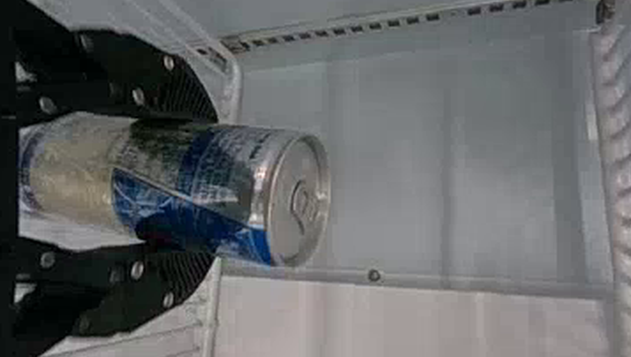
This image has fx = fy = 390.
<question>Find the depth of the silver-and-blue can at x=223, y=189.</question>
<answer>13.5 cm</answer>
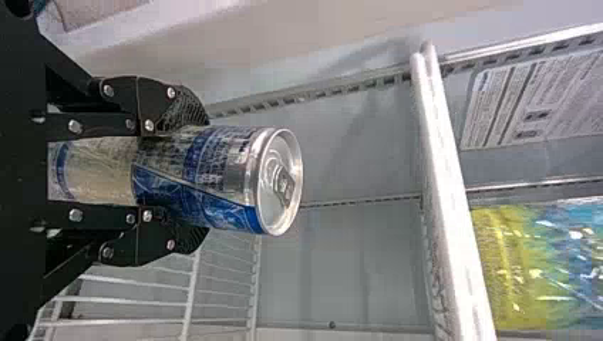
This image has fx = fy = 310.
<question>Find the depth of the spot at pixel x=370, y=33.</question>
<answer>20.6 cm</answer>
